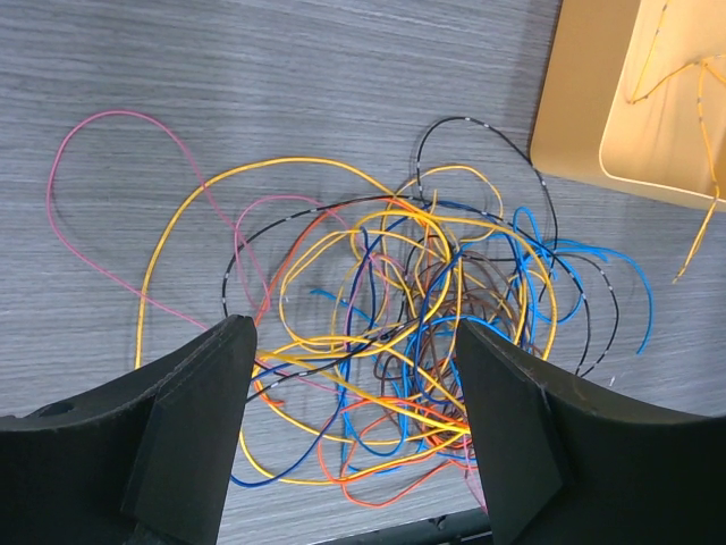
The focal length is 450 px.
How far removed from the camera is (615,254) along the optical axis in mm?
333

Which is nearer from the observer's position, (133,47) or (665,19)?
(133,47)

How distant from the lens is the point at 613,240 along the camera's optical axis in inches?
13.05

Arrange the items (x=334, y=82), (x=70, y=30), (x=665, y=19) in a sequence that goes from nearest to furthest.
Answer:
(x=70, y=30)
(x=334, y=82)
(x=665, y=19)

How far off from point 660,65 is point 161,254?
350 mm

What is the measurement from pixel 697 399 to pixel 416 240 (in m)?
0.34

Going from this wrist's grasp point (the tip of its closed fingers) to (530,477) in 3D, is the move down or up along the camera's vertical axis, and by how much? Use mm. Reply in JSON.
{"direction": "down", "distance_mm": 21}

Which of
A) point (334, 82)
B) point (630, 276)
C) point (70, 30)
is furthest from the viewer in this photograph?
point (630, 276)

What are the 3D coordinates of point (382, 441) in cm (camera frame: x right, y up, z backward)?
(1.2, -11.1, -29.7)

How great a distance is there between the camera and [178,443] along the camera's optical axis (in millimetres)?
87

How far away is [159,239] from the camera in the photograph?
22.3 cm

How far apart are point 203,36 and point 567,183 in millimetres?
242

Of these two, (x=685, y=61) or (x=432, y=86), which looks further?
(x=685, y=61)

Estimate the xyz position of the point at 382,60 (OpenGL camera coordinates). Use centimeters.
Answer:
(1.0, 11.7, -24.2)

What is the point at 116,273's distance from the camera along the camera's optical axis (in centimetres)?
22.0

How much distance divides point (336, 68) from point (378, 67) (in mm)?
24

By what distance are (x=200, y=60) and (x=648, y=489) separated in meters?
0.23

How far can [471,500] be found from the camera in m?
0.34

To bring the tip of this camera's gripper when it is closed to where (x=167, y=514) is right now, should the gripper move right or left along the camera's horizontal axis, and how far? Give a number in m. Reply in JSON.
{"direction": "left", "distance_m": 0.034}

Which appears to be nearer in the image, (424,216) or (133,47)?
(133,47)

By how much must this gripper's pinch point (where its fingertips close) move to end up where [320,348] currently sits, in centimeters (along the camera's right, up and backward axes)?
(-2.3, -2.5, -11.6)

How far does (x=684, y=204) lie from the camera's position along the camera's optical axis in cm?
33.6

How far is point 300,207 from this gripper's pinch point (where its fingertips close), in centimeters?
11.5

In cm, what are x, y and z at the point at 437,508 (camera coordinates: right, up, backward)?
(5.5, -17.4, -33.1)

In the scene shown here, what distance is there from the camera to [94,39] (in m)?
0.20

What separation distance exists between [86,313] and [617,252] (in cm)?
35.2

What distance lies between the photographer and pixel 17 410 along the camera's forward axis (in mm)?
219
